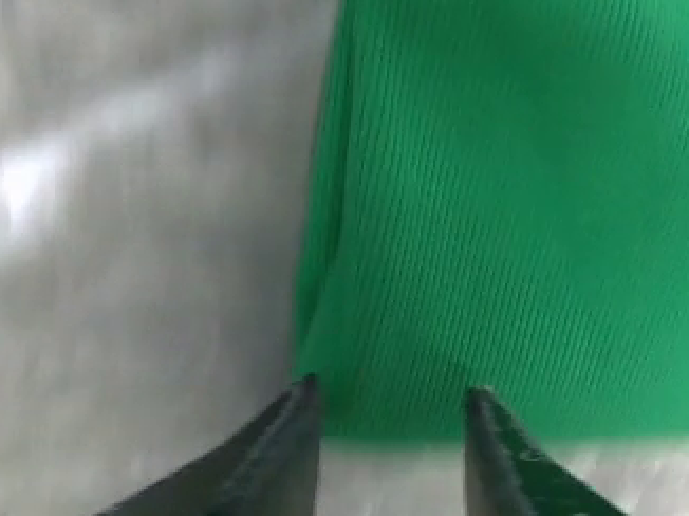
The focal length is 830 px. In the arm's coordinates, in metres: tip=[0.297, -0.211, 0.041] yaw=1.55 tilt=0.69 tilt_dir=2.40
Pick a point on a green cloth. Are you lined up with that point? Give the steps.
Green cloth: at (683, 56)
Spot straight below the gripper: (351, 364)
Offset right in the image ≈ 0.061 m
Offset up in the image ≈ 0.058 m
Image right, in the arm's axes = (cos(yaw), sin(yaw)) = (cos(1.55), sin(1.55)) = (0.021, 1.000)
Image up, in the arm's axes = (-sin(yaw), cos(yaw)) = (-1.000, 0.021)
Move = offset right * image right + offset up * image up = 0.061 * (0.021, 1.000) + 0.058 * (-1.000, 0.021) = (-0.057, 0.062) m
Target = tip + move = (0.297, -0.211) + (-0.057, 0.062) = (0.240, -0.149) m
Length of the move = sqrt((-0.057)^2 + 0.062^2) = 0.084 m
Lined up (within 0.02 m)? 0.084 >= 0.02, so no
